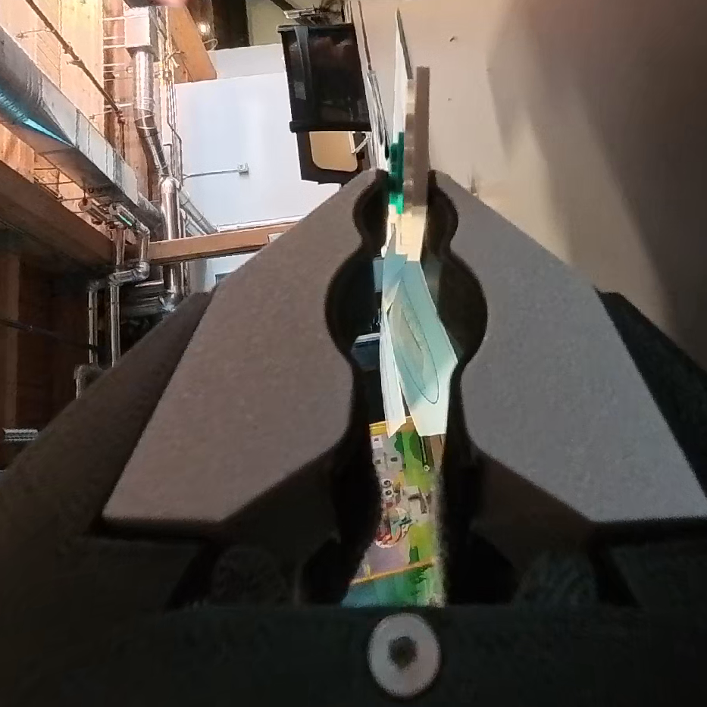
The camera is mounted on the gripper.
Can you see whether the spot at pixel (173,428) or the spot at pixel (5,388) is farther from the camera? spot at pixel (5,388)
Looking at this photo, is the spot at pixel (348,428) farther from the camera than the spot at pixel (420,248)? no
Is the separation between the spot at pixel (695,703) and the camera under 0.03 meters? no
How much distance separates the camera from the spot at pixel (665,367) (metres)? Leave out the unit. 0.081
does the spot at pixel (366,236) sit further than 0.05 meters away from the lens yes
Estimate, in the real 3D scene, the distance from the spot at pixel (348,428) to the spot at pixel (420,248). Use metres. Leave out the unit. 0.066
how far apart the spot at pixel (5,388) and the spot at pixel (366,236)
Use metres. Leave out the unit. 4.706
